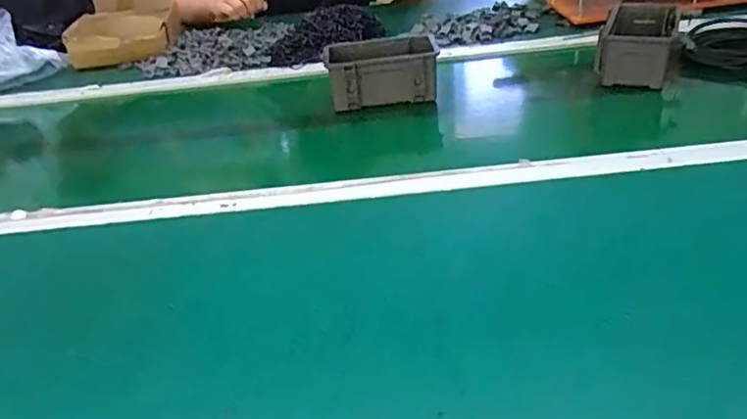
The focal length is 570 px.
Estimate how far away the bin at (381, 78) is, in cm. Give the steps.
Edges: (324, 66), (439, 52)
Real span: about 18.2 cm
Span in the image = sqrt((439 - 324)^2 + (66 - 52)^2) = 116 px
Distance = focal length * real span / span in the image = 570 * 18.2 / 116 = 89.4 cm
